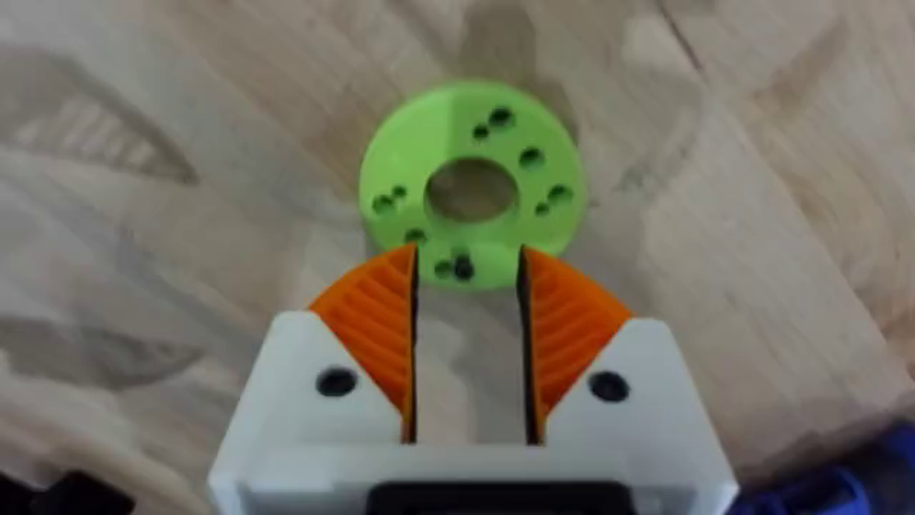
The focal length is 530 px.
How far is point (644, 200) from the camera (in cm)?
23.4
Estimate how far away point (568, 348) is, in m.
0.136
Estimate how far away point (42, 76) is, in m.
0.204
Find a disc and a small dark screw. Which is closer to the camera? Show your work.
Disc: pixel (416, 159), depth ~ 20.0 cm
Small dark screw: pixel (461, 268), depth ~ 22.1 cm
Depths: 20.0 < 22.1
Closer to the camera: disc
